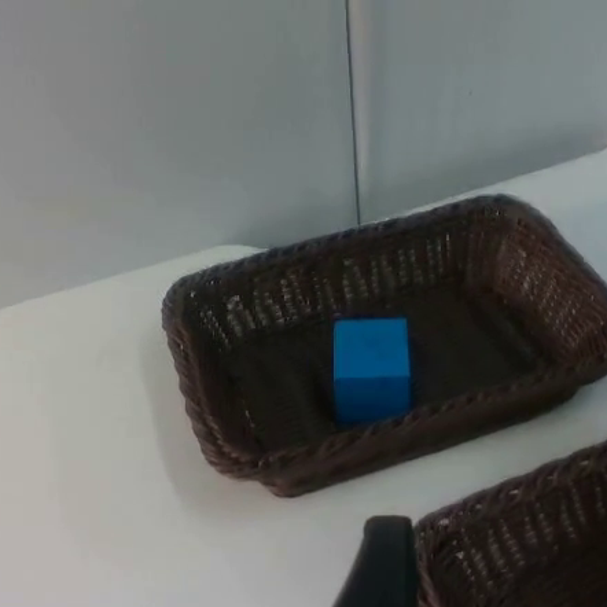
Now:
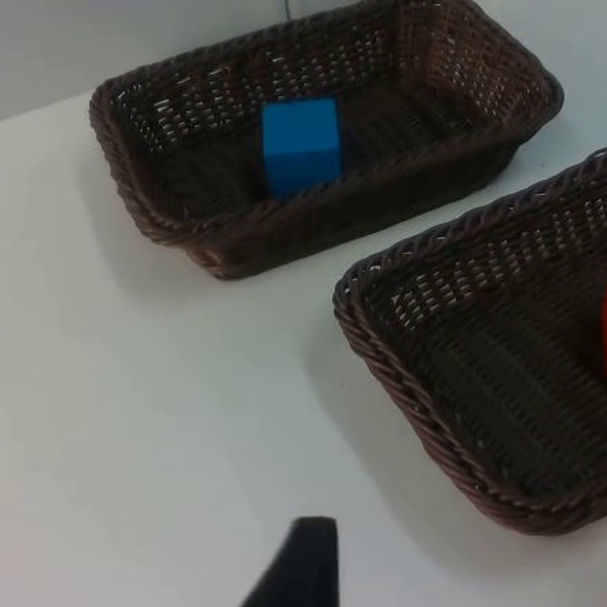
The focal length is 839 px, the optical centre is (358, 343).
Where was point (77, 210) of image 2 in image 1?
[138, 399]
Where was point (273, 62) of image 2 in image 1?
[345, 264]
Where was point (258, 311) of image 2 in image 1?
[316, 536]
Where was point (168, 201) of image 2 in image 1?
[231, 405]
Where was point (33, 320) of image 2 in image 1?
[86, 527]
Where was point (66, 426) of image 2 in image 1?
out of view
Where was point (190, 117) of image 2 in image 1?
[258, 313]
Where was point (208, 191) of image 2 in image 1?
[271, 394]
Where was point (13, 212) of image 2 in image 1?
[73, 395]
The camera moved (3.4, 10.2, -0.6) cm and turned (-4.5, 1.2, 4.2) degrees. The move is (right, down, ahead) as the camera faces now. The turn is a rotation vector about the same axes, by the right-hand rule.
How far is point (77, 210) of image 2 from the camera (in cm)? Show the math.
In image 1: (138, 399)
Lens distortion: small
Without the rotation = (138, 399) rotated by (4.5, -1.2, -4.2) degrees = (122, 350)
Disparity in y = 350 - 210 = 140 px
Pixels from centre = 350 - 343 = 7 px
Depth = (focal length × move down - pixels from centre × move ahead) / disparity = (839 × 10.2 - 7 × (-0.6)) / 140 = (8557.8 - (-4.2)) / 140 = 8562 / 140 = 61.2 cm
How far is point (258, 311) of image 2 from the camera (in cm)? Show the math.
In image 1: (316, 536)
Lens distortion: small
Without the rotation = (316, 536) rotated by (4.5, -1.2, -4.2) degrees = (311, 471)
Disparity in y = 471 - 311 = 160 px
Pixels from centre = 471 - 343 = 128 px
Depth = (focal length × move down - pixels from centre × move ahead) / disparity = (839 × 10.2 - 128 × (-0.6)) / 160 = (8557.8 - (-76.8)) / 160 = 8634.6 / 160 = 54.0 cm
